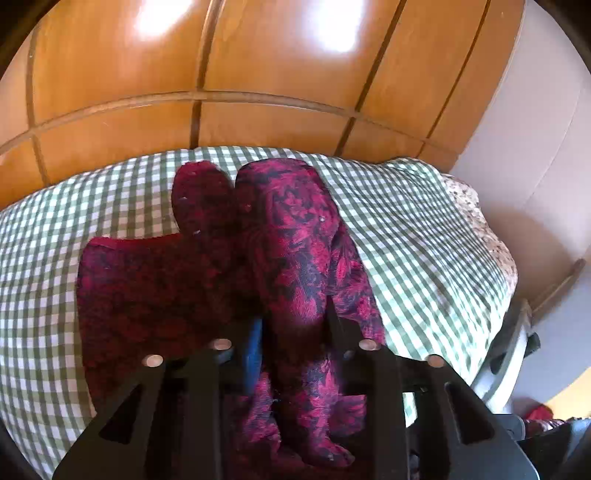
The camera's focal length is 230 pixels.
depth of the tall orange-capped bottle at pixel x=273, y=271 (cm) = Not in this picture
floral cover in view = Yes
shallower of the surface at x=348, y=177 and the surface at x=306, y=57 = surface at x=306, y=57
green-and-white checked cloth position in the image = x=406, y=221
